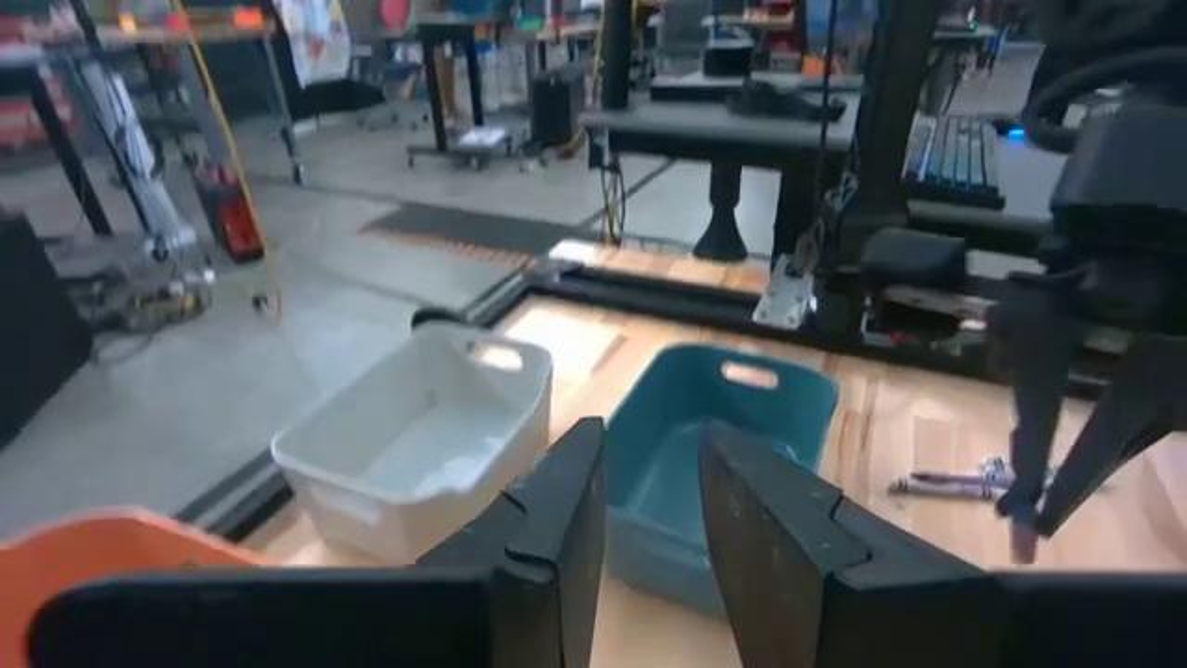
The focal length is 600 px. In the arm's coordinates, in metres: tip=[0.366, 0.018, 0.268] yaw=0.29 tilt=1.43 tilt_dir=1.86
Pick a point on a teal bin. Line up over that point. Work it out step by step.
Teal bin: pixel (707, 383)
Going straight down, the gripper lands: below the image
Offset right in the image ≈ 0.082 m
Offset up in the image ≈ 0.352 m
Image right, in the arm's axes = (cos(yaw), sin(yaw)) = (cos(0.29), sin(0.29)) = (0.958, 0.286)
Image up, in the arm's axes = (-sin(yaw), cos(yaw)) = (-0.286, 0.958)
Move = offset right × image right + offset up × image up = 0.082 × (0.958, 0.286) + 0.352 × (-0.286, 0.958) = (-0.022, 0.361) m
Target = tip + move = (0.366, 0.018) + (-0.022, 0.361) = (0.344, 0.379) m
Distance to move = √((-0.022)² + 0.361²) = 0.362 m
Already lined up (within 0.02 m)? 0.362 ≥ 0.02, so no
